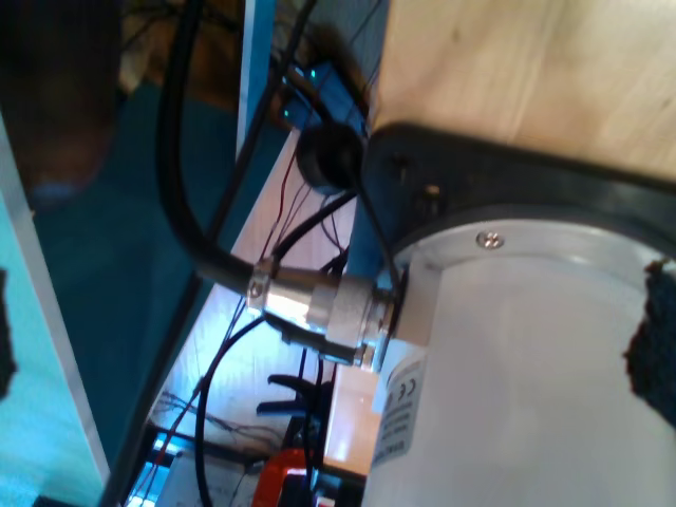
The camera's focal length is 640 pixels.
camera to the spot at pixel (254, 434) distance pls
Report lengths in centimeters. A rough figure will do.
231 cm
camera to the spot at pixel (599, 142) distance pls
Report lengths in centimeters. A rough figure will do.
19 cm
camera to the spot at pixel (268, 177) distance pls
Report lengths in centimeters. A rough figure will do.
138 cm
